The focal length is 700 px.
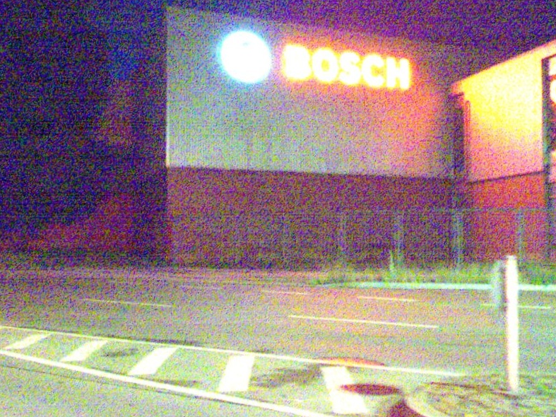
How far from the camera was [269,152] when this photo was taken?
3488 cm

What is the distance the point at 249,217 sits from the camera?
3048 cm

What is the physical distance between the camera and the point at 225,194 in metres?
34.2

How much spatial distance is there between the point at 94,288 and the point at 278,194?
15.9 m

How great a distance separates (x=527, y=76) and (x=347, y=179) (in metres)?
10.3

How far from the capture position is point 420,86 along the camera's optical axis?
37540 mm

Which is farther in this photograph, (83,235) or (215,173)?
(83,235)

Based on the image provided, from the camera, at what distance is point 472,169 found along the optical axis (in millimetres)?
35265

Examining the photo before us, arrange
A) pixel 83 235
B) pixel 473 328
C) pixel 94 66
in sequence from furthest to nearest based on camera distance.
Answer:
pixel 83 235, pixel 94 66, pixel 473 328

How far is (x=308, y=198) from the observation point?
116ft

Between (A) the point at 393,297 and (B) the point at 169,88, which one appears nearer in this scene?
(A) the point at 393,297

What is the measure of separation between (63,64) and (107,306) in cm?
2637

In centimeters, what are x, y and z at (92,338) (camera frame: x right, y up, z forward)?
(-258, -180, 1051)

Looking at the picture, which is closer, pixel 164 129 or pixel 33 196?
pixel 164 129

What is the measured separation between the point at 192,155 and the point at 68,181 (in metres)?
8.24

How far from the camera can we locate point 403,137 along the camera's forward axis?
37103mm

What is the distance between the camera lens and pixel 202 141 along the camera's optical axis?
34011 millimetres

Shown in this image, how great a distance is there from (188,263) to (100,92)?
13152 mm

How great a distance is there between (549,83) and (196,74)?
16.3m

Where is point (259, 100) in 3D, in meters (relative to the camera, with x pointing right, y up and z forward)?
(-0.79, 5.07, 34.85)

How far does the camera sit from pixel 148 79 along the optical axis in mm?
40166

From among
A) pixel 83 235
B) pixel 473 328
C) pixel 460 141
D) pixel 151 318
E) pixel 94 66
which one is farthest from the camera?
pixel 83 235

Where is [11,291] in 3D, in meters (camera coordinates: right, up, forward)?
(-6.75, -2.09, 19.49)
